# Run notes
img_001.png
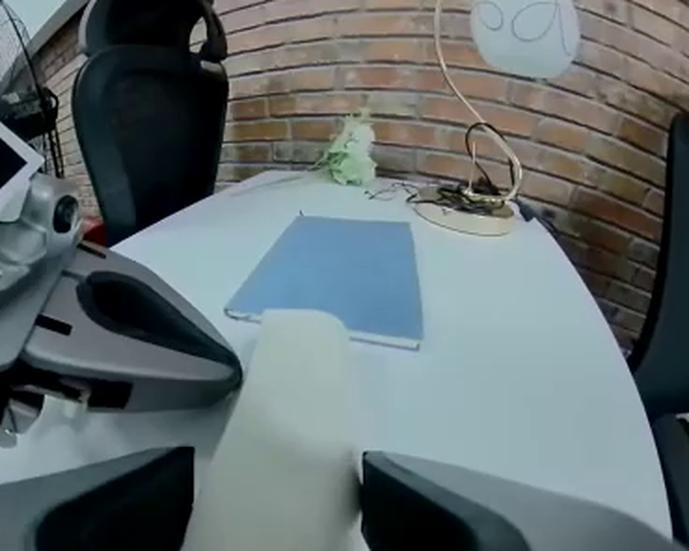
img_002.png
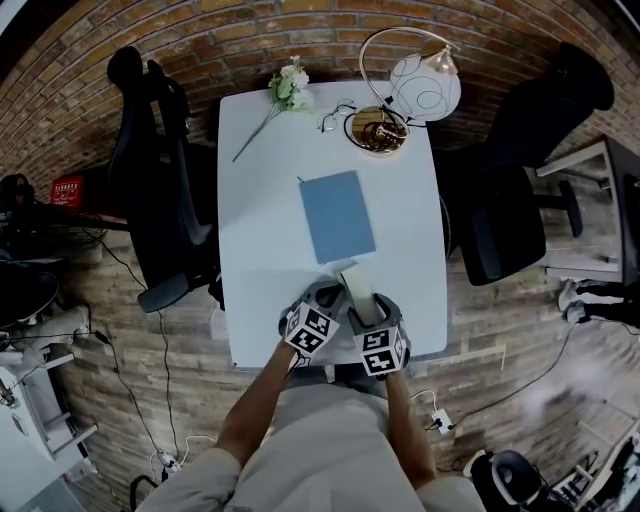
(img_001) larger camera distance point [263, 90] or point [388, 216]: point [263, 90]
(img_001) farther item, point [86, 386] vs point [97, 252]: point [97, 252]
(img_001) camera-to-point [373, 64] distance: 56.3 cm
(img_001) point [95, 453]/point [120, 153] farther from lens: point [120, 153]
